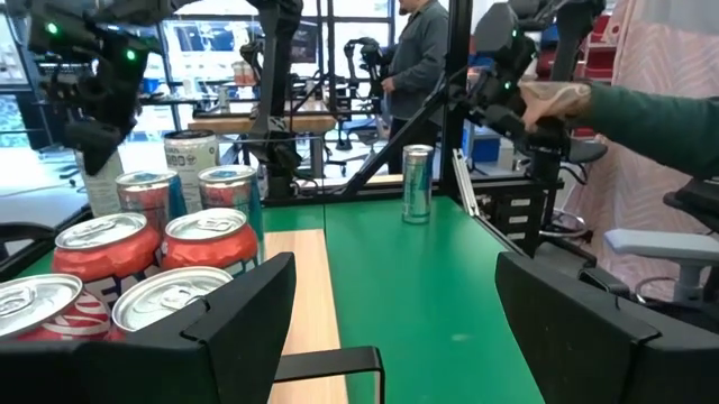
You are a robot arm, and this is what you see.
Q: Which direction must the tall white can near (191,145) be moved, horizontally, to be centred in the photograph?
A: right
Q: Considering only the vertical axis of the image, is the tall white can near (191,145) down or up from the red Coke can near (51,312)?
A: up
Q: When the blue can near (228,181) is moved to the red Coke can near (51,312), does it go right or left in the photo?
A: left
Q: To get to the red Coke can near (51,312), which way along the depth axis does the blue can near (228,181) move, closer to the camera or farther from it?
A: closer
Q: i need to know: does the red Coke can near (51,312) go farther from the camera or closer to the camera when it's moved to the tall white can near (191,145)?
A: farther
Q: As seen in the frame, should the red Coke can near (51,312) be carried up or down to reach the blue can near (228,181)?
A: up
